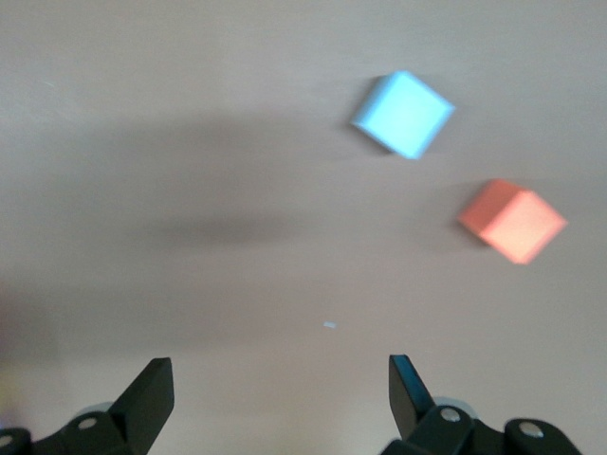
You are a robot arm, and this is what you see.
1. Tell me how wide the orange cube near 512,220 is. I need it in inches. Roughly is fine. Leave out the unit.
3
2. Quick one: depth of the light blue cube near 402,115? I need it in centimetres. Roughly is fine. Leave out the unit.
34
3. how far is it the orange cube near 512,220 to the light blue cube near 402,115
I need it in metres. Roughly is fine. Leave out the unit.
0.16
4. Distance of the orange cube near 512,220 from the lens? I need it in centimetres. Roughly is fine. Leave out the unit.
38
